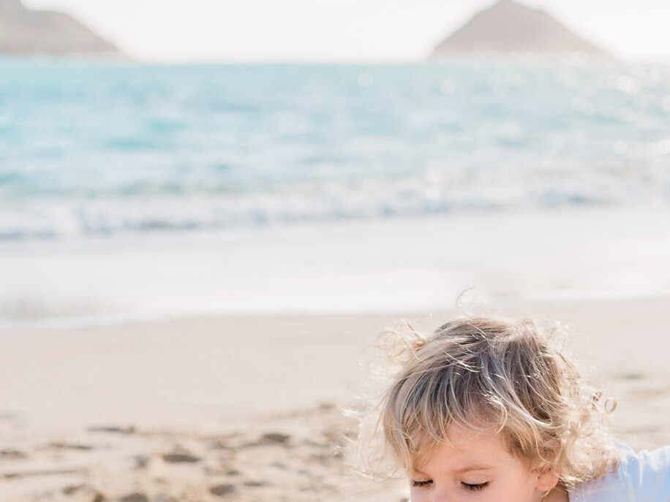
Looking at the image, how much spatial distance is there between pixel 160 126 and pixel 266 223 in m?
9.91

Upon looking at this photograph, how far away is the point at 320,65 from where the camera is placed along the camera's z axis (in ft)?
226

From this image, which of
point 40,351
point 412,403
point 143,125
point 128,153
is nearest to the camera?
point 412,403

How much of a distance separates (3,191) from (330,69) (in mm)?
46116

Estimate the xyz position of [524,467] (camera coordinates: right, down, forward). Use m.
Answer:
(0.38, 0.44, 2.59)

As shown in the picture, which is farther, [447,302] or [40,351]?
[447,302]

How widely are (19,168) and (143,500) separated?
13145mm

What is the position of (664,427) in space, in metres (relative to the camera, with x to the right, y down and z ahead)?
(1.33, 0.71, 5.18)

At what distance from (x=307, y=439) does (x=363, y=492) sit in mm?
683

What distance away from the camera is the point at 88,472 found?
488 centimetres

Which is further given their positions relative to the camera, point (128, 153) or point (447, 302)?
point (128, 153)

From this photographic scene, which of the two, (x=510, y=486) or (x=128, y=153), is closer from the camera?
(x=510, y=486)

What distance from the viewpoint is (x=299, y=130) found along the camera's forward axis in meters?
23.3

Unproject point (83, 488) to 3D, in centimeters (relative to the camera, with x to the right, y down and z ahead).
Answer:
(-91, 86, 466)

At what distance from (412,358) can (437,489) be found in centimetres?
31

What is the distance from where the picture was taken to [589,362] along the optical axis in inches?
136

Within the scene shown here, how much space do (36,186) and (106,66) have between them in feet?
152

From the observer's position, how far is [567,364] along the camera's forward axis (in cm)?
265

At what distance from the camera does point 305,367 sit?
648 cm

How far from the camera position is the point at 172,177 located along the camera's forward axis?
54.3ft

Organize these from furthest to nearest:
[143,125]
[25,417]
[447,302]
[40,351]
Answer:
[143,125]
[447,302]
[40,351]
[25,417]

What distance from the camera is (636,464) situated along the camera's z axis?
275cm

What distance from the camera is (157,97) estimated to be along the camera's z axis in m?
30.5
